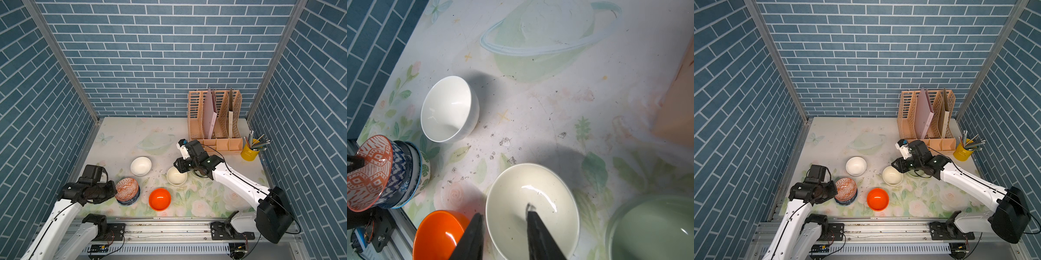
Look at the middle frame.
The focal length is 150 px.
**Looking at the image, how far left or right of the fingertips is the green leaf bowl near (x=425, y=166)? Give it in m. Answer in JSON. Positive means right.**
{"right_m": -0.152}

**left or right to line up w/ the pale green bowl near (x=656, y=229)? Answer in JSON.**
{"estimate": "right"}

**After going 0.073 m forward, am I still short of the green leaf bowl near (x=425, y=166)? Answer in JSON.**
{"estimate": true}

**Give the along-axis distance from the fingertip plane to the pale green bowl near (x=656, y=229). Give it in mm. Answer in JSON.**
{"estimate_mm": 49}

